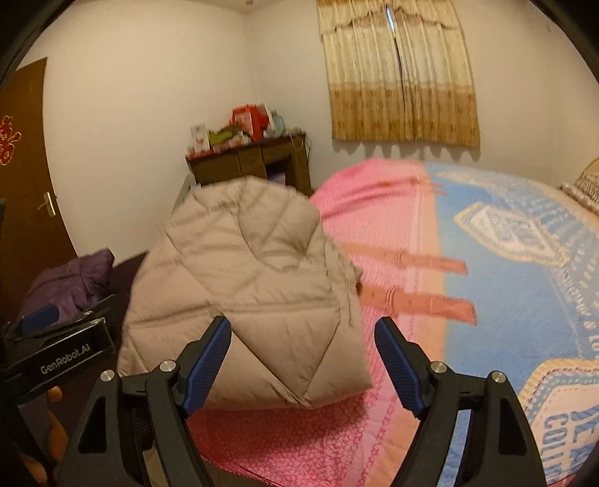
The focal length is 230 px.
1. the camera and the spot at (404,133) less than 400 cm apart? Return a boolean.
true
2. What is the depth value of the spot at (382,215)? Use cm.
53.2
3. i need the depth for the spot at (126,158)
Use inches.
45.4
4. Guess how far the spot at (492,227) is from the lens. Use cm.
43.1
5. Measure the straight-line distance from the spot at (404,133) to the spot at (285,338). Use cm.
215.7
